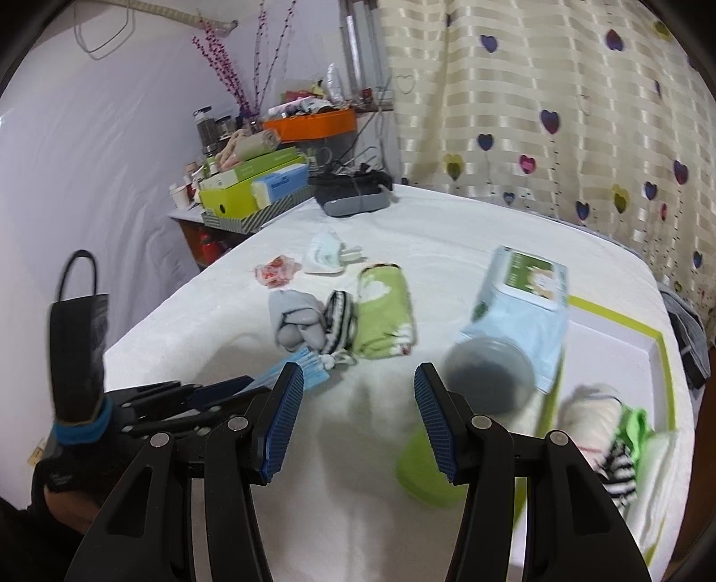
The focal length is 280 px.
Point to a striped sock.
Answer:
(620, 470)

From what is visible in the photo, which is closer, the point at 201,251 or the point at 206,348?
the point at 206,348

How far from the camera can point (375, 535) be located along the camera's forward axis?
0.451 ft

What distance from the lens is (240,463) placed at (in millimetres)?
58

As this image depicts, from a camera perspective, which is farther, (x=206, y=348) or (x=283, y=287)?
(x=283, y=287)

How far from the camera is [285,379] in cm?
9.7

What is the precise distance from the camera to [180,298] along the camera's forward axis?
38.2cm

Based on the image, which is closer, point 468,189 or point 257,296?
point 257,296

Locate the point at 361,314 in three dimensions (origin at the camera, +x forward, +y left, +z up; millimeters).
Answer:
(272, -6, -14)

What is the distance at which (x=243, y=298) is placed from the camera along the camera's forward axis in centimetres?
35.8

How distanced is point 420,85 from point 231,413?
2.286 ft

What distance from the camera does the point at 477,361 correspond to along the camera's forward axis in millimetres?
174

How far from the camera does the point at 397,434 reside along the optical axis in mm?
198

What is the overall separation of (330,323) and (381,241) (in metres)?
0.212

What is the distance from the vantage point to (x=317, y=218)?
0.527m

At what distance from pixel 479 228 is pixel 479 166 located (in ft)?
0.925

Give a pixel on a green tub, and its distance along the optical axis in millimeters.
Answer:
(421, 479), 122 millimeters

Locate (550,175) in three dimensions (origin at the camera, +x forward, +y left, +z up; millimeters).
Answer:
(523, -499, 319)

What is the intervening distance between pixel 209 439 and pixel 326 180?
50.2cm

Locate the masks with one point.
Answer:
(304, 365)
